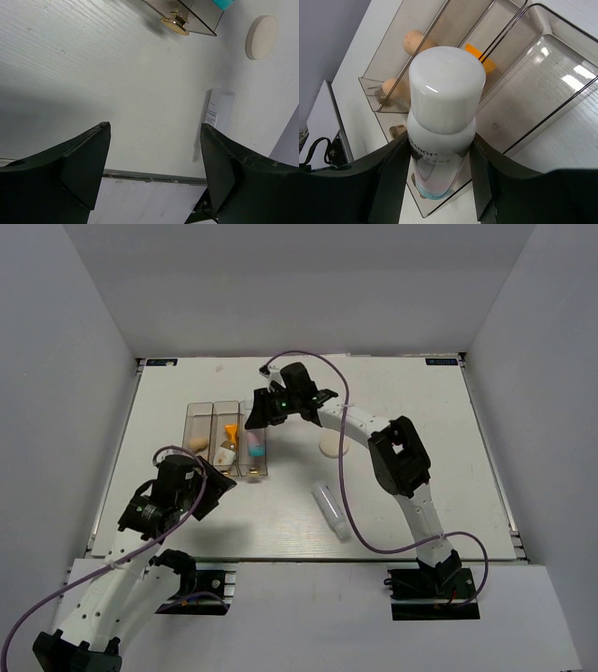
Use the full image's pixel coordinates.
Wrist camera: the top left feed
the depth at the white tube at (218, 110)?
Around 0.375 meters

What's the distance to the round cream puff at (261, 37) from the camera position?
Around 0.401 meters

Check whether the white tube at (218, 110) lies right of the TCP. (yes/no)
Yes

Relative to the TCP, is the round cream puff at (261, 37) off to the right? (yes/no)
Yes

